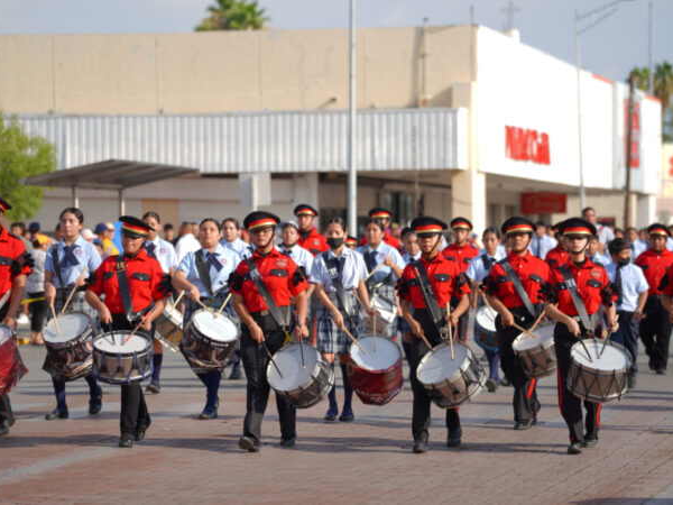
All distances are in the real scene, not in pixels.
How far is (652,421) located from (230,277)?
14.7 feet

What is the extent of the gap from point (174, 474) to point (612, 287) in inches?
165

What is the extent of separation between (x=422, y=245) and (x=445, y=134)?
1156 inches

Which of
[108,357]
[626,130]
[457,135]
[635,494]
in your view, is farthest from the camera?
[626,130]

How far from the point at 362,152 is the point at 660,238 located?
2484cm

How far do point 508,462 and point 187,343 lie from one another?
312cm

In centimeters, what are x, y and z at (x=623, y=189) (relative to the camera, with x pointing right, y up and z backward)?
(1337, 296, -5656)

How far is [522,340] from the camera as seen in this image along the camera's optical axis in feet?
35.1

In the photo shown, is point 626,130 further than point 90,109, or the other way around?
point 626,130

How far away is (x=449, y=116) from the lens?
3929cm

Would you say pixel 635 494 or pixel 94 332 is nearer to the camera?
pixel 635 494

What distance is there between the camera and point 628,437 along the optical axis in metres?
10.8

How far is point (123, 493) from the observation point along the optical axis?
827cm

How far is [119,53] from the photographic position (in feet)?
137

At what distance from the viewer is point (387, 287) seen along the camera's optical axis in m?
14.6

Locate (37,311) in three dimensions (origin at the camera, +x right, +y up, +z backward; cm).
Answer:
(-504, -99, -2048)

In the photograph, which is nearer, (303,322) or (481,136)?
(303,322)

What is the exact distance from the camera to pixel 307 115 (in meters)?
40.0

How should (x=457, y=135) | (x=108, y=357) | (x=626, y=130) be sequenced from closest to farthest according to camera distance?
1. (x=108, y=357)
2. (x=457, y=135)
3. (x=626, y=130)

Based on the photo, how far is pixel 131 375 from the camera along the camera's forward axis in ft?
32.5

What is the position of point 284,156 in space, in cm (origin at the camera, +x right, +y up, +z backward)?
(-172, 316, -4004)

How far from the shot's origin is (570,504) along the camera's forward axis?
7.89m

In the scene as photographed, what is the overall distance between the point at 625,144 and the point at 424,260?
48438 mm
